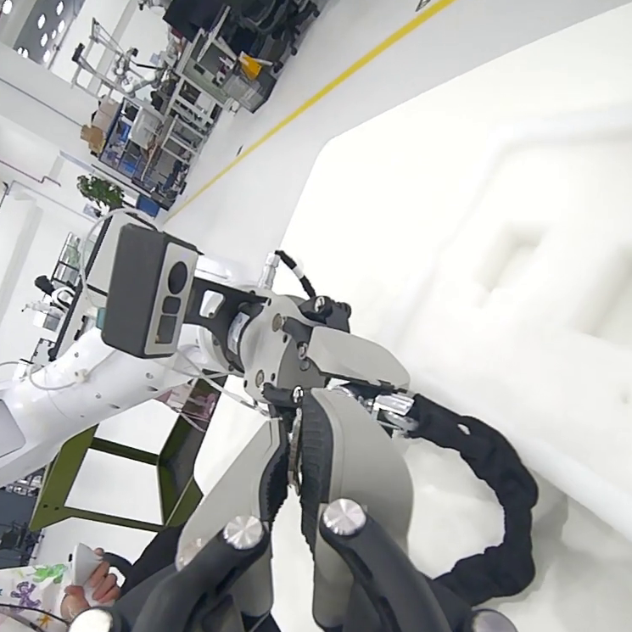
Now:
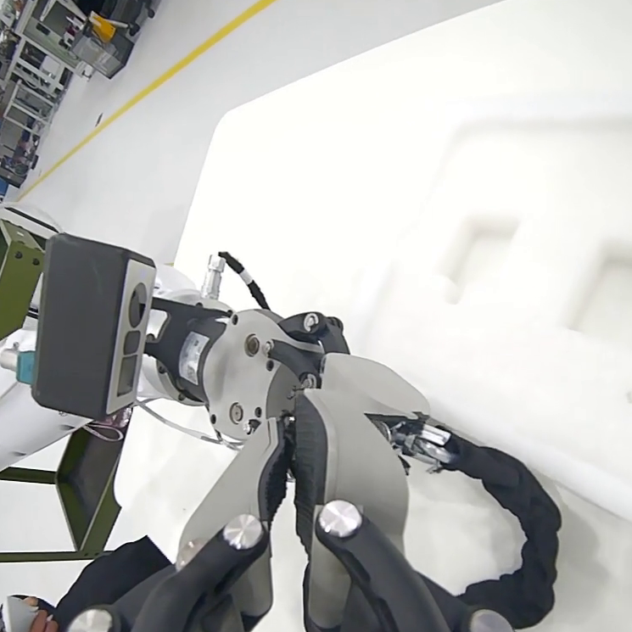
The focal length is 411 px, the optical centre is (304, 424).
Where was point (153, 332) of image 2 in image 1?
[212, 310]
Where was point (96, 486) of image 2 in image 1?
[187, 471]
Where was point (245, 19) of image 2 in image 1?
[375, 55]
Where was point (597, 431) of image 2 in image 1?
[588, 429]
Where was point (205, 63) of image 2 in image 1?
[335, 97]
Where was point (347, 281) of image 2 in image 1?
[401, 290]
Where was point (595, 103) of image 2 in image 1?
[627, 116]
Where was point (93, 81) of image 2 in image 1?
[238, 116]
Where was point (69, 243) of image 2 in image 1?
[139, 236]
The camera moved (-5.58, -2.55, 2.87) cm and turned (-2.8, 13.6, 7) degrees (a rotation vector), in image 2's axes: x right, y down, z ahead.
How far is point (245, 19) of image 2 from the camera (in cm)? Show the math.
Match in image 1: (375, 55)
Lens distortion: too large to triangulate
Depth ≈ 206.7 cm
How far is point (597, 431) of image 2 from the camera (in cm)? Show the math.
Match in image 1: (588, 429)
Lens distortion: too large to triangulate
Depth ≈ 19.7 cm
